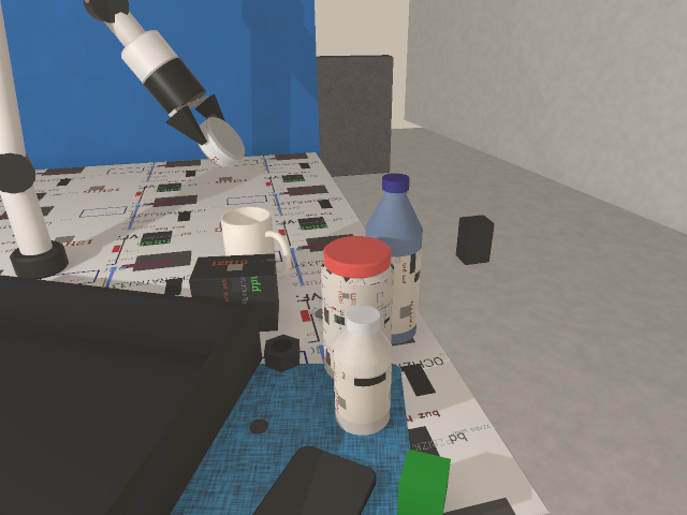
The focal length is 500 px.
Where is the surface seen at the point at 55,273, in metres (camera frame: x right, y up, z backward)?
(-0.434, -0.023, -0.769)

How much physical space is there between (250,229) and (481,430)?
381 mm

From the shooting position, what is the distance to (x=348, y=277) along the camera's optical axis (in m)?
0.48

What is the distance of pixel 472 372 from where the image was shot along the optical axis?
1.73 meters

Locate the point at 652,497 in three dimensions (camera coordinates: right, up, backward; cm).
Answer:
(81.3, -63.2, -127.4)

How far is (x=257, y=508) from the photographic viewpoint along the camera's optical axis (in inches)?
15.95

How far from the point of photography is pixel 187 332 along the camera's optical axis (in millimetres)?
578

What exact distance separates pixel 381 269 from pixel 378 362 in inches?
3.55

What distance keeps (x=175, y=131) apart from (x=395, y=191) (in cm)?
92.1

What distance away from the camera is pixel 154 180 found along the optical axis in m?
1.17

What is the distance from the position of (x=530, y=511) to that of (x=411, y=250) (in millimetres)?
275

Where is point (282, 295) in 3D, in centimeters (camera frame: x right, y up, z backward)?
(-8.6, -5.4, -71.0)

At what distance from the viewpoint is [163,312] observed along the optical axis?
57.3 centimetres

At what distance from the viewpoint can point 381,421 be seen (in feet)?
1.57

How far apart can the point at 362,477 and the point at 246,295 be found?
0.27m

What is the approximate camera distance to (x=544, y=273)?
2352 mm

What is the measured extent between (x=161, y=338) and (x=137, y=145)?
83.8cm

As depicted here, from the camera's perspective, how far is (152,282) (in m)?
0.75
